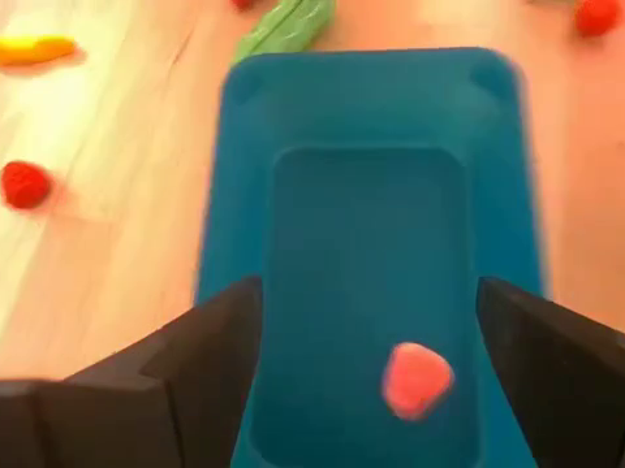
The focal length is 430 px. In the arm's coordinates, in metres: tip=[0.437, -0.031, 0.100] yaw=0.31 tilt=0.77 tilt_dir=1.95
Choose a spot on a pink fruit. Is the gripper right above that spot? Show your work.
Pink fruit: at (417, 377)
Where the gripper would land: (357, 358)
Gap right in the image ~ 0.024 m
Gap up in the image ~ -0.011 m
Image right, in the arm's axes = (cos(yaw), sin(yaw)) = (cos(0.31), sin(0.31)) = (0.952, 0.305)
Image up, in the arm's axes = (-sin(yaw), cos(yaw)) = (-0.305, 0.952)
Move = gap right * image right + gap up * image up = 0.024 * (0.952, 0.305) + (-0.011) * (-0.305, 0.952) = (0.026, -0.003) m
Target = tip + move = (0.437, -0.031) + (0.026, -0.003) = (0.463, -0.034) m
Distance to move = sqrt(0.026**2 + (-0.003)**2) = 0.026 m
Lined up (within 0.02 m)? 0.026 >= 0.02, so no
